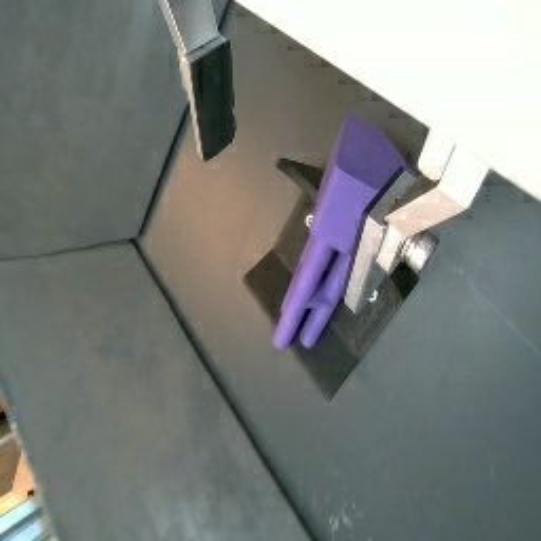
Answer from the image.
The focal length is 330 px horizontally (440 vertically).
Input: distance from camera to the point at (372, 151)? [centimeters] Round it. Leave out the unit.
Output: 20
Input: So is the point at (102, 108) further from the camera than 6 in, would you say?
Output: Yes
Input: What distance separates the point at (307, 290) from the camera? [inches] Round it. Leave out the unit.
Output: 10
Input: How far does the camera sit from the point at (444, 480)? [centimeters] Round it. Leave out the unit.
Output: 28
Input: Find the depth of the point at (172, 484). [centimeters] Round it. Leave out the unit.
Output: 36
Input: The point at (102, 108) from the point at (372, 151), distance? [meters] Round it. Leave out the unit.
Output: 0.33
